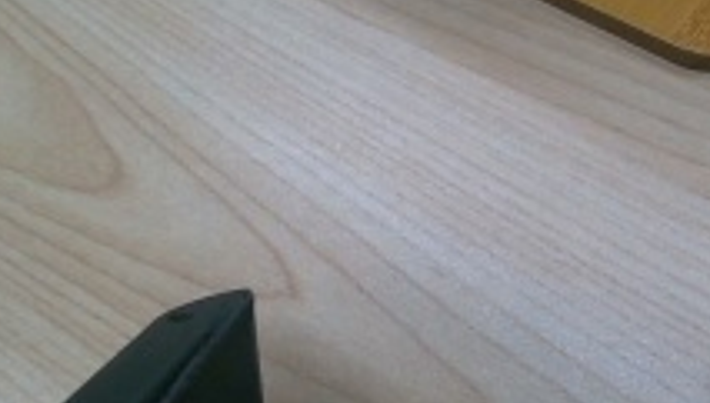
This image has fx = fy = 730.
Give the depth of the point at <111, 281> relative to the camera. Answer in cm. 12.3
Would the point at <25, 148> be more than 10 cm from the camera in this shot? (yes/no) yes
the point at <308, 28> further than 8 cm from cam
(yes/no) yes
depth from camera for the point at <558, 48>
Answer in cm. 14.0
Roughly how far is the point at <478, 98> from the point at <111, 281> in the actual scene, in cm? 7.0
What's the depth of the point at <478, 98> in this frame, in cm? 13.5
